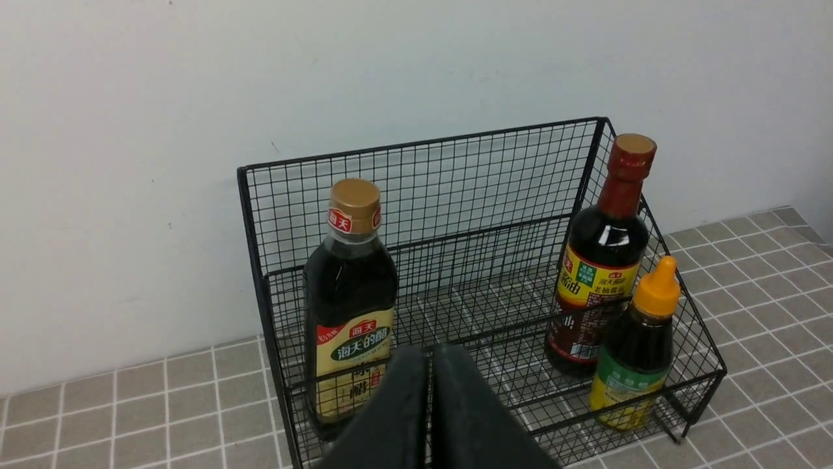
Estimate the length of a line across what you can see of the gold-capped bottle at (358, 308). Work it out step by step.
True span: about 6.5 cm
Opposite edges: (306, 310), (393, 308)
Span in the image = sqrt((393 - 306)^2 + (310 - 308)^2) = 87 px
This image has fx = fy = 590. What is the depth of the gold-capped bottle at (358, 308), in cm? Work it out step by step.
Depth = focal length * true span / span in the image = 590 * 6.5 / 87 = 44.1 cm
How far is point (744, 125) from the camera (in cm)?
75.3
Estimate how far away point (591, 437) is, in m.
0.58
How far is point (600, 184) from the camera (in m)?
0.70
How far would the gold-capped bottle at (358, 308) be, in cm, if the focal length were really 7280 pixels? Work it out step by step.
Depth = focal length * true span / span in the image = 7280 * 6.5 / 87 = 543.9 cm
